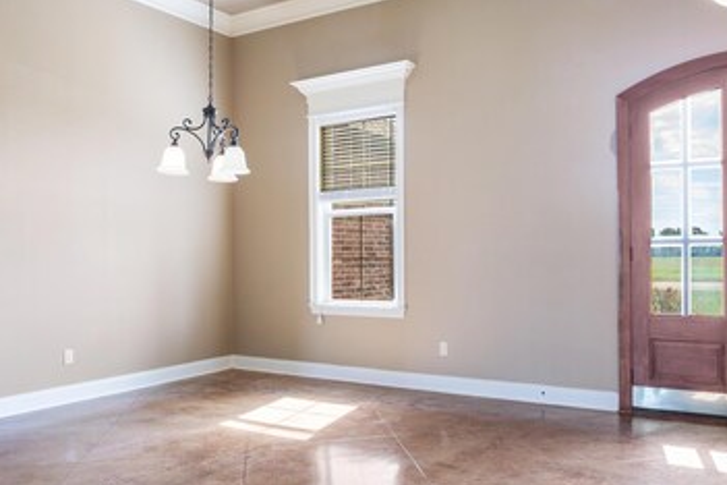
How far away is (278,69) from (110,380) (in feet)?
10.7

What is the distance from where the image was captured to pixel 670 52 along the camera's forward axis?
4048 millimetres

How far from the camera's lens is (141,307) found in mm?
5734

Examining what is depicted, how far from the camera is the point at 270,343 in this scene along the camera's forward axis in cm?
627

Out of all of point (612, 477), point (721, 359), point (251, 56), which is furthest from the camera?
point (251, 56)

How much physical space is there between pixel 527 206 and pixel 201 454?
113 inches

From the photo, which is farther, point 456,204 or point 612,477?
point 456,204

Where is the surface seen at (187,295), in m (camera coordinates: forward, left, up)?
(6.13, 1.65, -0.51)

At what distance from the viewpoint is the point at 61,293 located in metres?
5.17

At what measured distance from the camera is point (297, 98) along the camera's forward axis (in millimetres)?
6099

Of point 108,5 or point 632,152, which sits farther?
point 108,5

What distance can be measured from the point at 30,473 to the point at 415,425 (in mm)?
2221

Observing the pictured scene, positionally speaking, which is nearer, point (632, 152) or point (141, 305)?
point (632, 152)

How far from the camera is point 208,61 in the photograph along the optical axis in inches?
248

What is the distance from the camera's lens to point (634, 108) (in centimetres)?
420

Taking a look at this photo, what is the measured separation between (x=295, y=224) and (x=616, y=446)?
367 cm

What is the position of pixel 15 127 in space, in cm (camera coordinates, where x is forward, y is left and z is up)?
(493, 254, 86)

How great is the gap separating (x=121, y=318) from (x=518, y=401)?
3.46 meters

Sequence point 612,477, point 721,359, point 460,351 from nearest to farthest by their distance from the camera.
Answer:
point 612,477, point 721,359, point 460,351

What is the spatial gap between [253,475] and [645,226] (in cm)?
305

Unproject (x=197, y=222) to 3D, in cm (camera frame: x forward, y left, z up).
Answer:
(622, 157, 19)

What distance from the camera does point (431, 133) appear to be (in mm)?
5184

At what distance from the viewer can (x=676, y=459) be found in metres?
3.25
